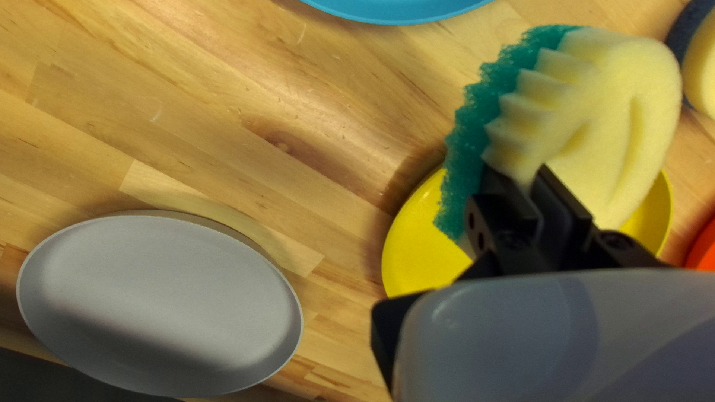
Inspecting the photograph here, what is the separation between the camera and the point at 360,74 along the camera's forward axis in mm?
277

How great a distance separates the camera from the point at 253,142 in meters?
0.301

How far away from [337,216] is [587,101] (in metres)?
0.236

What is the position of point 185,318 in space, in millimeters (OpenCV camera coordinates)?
(-171, 122, 401)

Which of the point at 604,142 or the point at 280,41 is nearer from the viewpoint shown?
the point at 604,142

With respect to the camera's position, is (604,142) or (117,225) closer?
(604,142)

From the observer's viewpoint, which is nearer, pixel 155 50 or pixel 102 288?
pixel 155 50

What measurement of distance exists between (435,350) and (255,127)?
0.256 metres

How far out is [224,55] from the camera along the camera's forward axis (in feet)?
0.869

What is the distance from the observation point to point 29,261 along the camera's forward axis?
322mm

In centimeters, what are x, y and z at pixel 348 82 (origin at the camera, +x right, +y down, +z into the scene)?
(-0.4, -8.2, 28.0)

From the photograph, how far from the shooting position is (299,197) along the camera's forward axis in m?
0.332

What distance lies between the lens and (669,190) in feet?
1.008

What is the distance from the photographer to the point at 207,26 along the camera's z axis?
25.4cm

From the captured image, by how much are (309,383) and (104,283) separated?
0.257 metres

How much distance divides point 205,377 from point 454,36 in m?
0.430

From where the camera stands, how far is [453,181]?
6.23 inches

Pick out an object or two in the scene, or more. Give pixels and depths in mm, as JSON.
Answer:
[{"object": "sponge", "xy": [634, 89], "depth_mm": 141}, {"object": "green scourer", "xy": [473, 137], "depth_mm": 149}]
